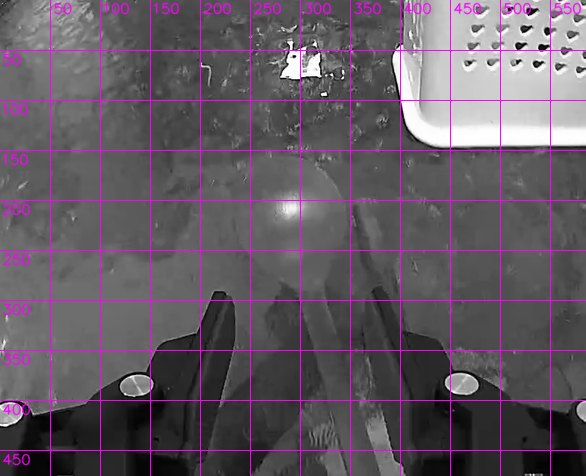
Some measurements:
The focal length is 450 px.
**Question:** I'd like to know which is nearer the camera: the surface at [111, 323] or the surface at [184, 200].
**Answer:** Weighing the surface at [111, 323] against the surface at [184, 200] for camera distance, the nearer is the surface at [111, 323].

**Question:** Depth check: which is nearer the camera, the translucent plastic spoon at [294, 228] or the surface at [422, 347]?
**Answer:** Of the translucent plastic spoon at [294, 228] and the surface at [422, 347], the shallower in depth is the surface at [422, 347].

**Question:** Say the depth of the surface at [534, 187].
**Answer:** The camera's distance to the surface at [534, 187] comes out to 15.0 cm.

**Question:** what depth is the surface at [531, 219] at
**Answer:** The image puts the surface at [531, 219] at a depth of 14.4 cm.

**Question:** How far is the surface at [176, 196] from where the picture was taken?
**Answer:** The depth of the surface at [176, 196] is 16.2 cm.

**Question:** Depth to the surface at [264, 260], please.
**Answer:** The surface at [264, 260] sits 14.6 cm from the camera.

